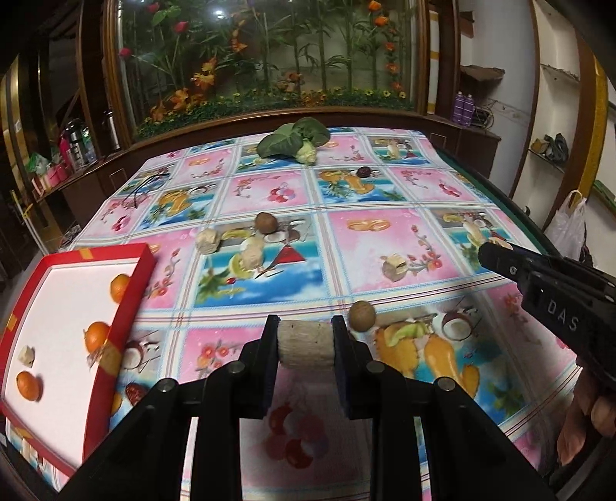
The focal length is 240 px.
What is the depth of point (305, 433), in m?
0.121
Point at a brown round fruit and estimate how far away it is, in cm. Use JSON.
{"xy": [362, 315], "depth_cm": 16.6}
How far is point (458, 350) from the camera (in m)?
0.153
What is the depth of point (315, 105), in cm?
108.6
